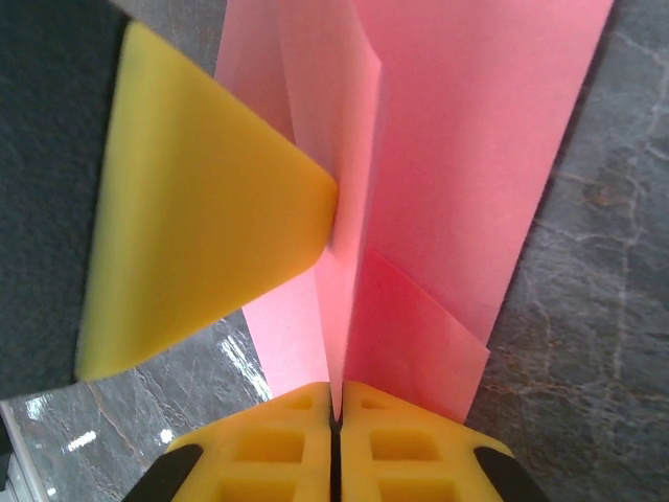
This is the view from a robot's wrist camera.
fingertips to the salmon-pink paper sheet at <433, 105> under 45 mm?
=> no
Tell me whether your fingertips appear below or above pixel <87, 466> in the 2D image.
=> above
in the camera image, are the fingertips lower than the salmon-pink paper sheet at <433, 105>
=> yes
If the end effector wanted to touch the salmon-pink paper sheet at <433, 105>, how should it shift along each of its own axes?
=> right: 18 mm, up: 63 mm, forward: 14 mm
